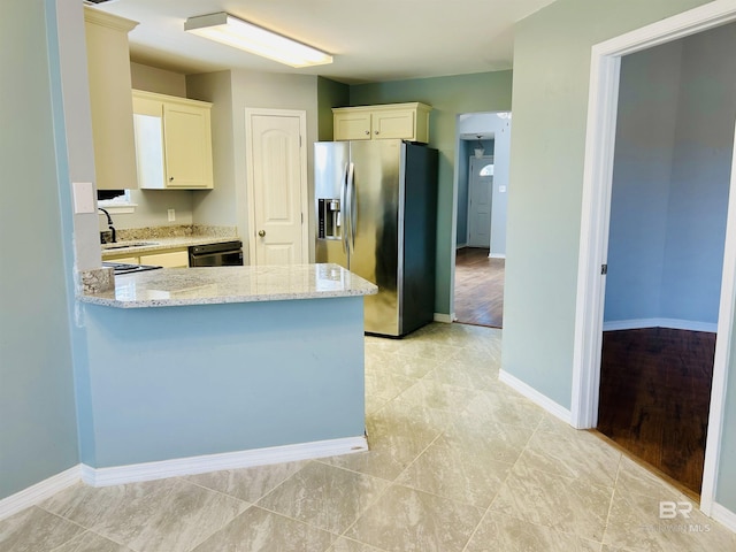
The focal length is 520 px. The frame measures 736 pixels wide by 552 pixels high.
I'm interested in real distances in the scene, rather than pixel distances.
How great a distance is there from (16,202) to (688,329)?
5.56 meters

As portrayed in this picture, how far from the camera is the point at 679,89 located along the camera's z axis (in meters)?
4.82

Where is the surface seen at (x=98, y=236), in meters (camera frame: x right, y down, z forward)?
(-1.22, -0.18, 2.34)

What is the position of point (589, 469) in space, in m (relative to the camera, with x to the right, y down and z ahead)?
(1.06, 0.93, 2.47)

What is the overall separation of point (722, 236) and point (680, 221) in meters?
0.38

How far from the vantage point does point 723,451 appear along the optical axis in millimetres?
2043

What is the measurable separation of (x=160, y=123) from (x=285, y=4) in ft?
6.04

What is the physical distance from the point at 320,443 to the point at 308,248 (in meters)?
2.66

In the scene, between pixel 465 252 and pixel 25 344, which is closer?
pixel 25 344

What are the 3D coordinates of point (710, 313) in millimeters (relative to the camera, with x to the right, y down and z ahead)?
(3331, 364, 5020)

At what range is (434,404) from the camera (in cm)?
325

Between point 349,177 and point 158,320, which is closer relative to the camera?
point 158,320

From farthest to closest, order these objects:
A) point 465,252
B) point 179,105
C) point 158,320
point 465,252
point 179,105
point 158,320

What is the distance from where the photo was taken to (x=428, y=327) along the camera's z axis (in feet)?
16.7

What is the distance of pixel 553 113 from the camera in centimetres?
302

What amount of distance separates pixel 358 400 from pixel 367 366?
1.32m

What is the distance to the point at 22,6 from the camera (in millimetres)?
2039

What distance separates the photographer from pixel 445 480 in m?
2.38

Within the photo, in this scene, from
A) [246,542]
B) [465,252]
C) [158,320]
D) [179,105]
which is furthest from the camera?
[465,252]

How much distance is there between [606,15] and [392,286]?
264cm

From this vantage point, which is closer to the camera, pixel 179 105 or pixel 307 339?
pixel 307 339

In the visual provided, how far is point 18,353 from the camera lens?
84.2 inches

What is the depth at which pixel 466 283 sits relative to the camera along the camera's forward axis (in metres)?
7.56
